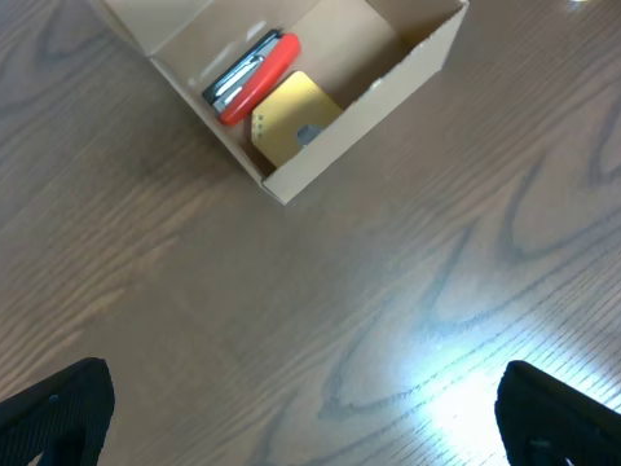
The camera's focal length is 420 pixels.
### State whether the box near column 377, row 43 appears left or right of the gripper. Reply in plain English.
Right for the box near column 377, row 43.

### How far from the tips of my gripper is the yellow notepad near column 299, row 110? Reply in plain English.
0.330 m, roughly.

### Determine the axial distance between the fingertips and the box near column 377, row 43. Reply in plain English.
0.363 m.

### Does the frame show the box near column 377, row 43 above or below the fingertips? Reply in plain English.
In the frame, the box near column 377, row 43 is above the fingertips.

